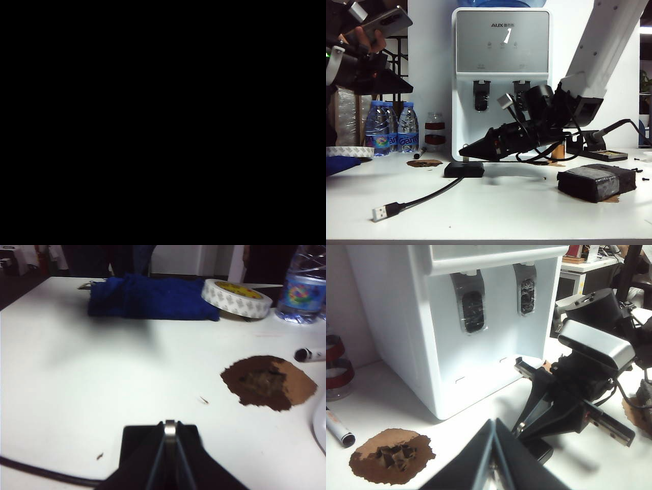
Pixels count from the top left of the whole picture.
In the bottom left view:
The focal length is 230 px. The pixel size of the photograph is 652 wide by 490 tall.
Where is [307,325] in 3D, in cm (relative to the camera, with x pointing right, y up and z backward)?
(22.3, 6.4, -36.6)

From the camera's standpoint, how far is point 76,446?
160 millimetres

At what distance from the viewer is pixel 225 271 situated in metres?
3.246

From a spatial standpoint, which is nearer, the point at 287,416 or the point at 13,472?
the point at 13,472

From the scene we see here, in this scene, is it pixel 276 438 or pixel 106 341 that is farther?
pixel 106 341

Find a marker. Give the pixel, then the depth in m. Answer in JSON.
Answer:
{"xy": [310, 353], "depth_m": 0.263}

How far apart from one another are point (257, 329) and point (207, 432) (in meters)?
0.216

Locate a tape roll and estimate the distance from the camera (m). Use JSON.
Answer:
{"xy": [237, 298], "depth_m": 0.336}

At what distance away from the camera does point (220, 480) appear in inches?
2.23

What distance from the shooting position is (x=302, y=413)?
206mm

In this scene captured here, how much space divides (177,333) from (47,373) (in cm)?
16.3

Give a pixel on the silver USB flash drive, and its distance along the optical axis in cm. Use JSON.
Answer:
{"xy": [169, 425], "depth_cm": 9.4}

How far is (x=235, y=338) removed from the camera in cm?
30.9

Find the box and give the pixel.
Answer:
(135, 442)

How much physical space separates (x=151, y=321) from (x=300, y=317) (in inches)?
9.14

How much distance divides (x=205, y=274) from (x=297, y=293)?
10.641 ft

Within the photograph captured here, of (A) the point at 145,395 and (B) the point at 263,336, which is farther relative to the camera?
(B) the point at 263,336

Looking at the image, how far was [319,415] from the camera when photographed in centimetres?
19.4

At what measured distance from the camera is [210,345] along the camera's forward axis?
0.288 meters

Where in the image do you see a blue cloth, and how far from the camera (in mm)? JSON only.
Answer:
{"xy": [153, 295], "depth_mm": 375}

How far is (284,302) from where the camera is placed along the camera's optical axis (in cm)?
36.3

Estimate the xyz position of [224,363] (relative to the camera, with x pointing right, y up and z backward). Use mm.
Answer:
(65, 4, -259)
